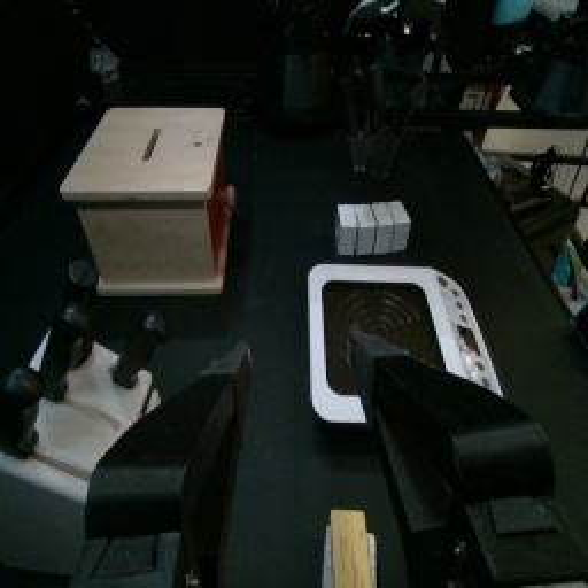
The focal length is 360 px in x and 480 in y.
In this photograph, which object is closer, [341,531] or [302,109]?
[341,531]

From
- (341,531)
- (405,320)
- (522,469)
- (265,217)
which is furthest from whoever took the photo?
(265,217)

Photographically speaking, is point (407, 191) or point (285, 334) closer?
point (285, 334)

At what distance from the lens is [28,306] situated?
1.395 feet

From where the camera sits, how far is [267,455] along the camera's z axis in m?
0.30

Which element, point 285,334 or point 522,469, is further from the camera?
point 285,334

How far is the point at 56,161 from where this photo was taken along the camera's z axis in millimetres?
609

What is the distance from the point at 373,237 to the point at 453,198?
18.2cm

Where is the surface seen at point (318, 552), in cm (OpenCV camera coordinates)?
(1.7, 14.1, 26.4)

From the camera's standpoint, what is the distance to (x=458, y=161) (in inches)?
24.85

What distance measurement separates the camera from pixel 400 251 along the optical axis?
49.5 centimetres

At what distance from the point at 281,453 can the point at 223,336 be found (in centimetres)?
13.2

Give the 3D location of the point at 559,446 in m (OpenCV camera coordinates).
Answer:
(0.242, 0.103, 0.327)

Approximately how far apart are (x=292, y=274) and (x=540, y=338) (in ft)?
0.96

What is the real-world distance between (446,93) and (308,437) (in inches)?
27.70

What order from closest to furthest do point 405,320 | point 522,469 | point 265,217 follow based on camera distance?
point 522,469 → point 405,320 → point 265,217

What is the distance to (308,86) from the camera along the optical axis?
657 mm

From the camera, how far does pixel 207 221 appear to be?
1.277 feet

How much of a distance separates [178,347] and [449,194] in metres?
0.45

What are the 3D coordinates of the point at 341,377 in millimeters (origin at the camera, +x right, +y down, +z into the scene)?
(43, 57, 335)

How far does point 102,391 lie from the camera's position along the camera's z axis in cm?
23.1

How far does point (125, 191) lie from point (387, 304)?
0.29 m

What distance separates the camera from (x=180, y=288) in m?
0.43
